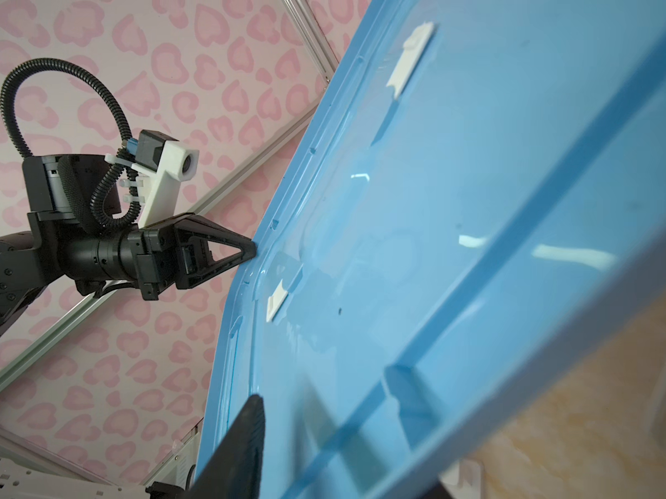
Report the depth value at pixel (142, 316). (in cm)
Roughly 62 cm.
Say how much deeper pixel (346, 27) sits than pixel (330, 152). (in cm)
Around 38 cm deeper.
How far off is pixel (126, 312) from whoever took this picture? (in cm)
60 cm from the camera.
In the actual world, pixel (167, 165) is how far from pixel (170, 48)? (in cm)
It comes to 47 cm.
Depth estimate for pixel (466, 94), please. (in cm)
Approximately 8 cm.
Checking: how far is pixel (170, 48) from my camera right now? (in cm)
That's 55 cm.
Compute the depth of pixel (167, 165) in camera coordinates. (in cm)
The camera is 25 cm from pixel (167, 165).
